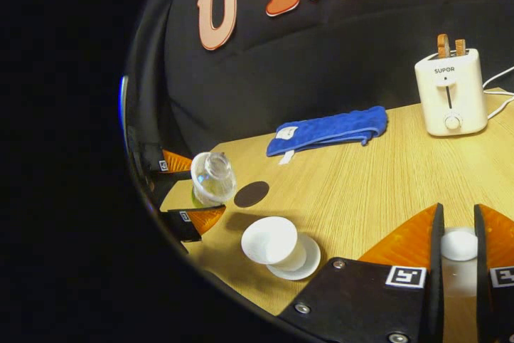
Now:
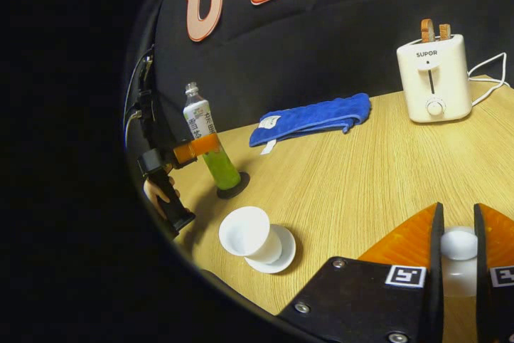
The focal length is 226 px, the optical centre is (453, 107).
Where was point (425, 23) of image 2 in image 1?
[441, 38]
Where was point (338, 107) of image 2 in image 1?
[356, 119]
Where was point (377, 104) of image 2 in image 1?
[393, 116]
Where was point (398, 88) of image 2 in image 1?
[415, 102]
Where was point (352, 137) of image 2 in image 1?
[371, 149]
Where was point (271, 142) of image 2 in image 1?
[289, 153]
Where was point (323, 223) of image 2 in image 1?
[347, 232]
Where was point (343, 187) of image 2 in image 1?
[365, 198]
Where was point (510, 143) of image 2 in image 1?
out of view
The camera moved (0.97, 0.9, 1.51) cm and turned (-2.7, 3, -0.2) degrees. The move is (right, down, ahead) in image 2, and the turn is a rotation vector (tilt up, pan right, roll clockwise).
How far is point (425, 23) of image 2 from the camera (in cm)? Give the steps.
In image 1: (441, 38)
Lens distortion: too large to triangulate
Estimated depth ≈ 46.0 cm
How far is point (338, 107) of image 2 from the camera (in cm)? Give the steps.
In image 1: (356, 119)
Lens distortion: too large to triangulate
Estimated depth ≈ 51.8 cm
